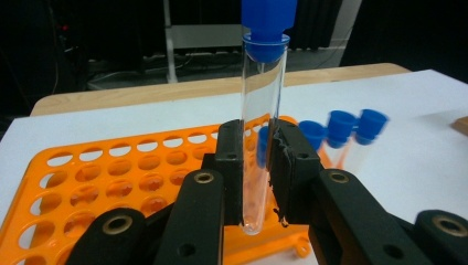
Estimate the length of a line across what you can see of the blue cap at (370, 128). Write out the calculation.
Actual span ~ 2.1 cm
Opposite edges: (366, 143), (376, 111)
Apparent span = sqrt((376 - 366)**2 + (143 - 111)**2) = 34 px
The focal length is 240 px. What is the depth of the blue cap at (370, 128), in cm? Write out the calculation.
Distance from the camera = focal length * actual span / apparent span = 240 * 2.1 / 34 = 14.8 cm
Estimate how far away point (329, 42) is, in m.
2.511
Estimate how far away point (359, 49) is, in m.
1.356
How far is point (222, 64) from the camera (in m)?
2.062
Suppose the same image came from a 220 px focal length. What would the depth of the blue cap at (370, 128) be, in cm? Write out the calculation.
Distance from the camera = focal length * actual span / apparent span = 220 * 2.1 / 34 = 13.6 cm
